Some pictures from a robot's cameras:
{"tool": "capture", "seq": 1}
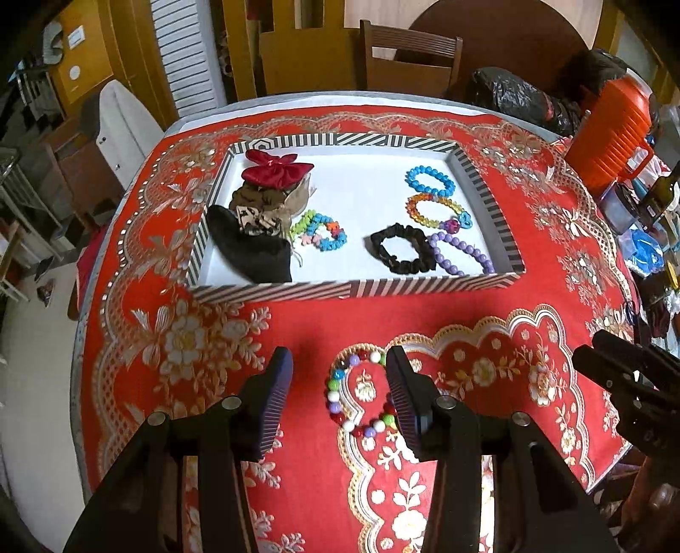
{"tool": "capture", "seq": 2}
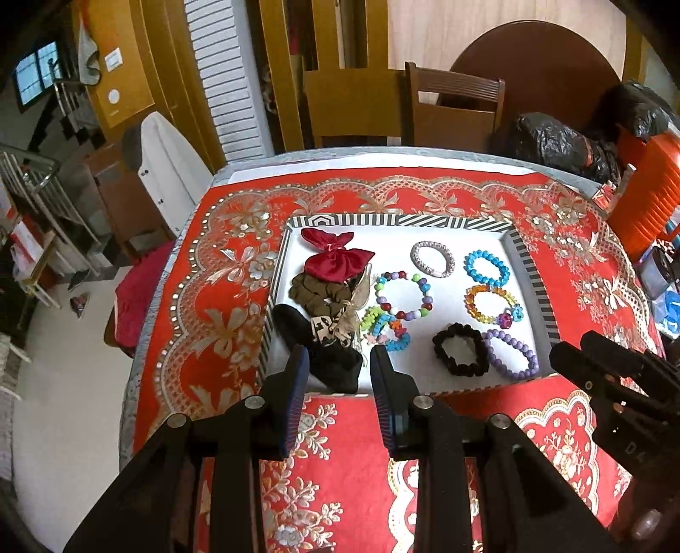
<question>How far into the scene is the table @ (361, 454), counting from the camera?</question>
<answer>0.206 m</answer>
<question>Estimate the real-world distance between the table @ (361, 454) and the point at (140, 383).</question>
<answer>0.282 m</answer>
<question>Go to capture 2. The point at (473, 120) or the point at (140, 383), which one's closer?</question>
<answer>The point at (140, 383)</answer>
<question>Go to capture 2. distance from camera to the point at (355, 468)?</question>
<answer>0.198 m</answer>
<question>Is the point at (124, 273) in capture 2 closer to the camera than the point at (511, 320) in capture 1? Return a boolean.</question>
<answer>False</answer>
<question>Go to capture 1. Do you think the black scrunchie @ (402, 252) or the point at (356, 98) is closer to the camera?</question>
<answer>The black scrunchie @ (402, 252)</answer>
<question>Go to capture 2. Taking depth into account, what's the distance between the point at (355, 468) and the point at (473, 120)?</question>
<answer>1.018 m</answer>
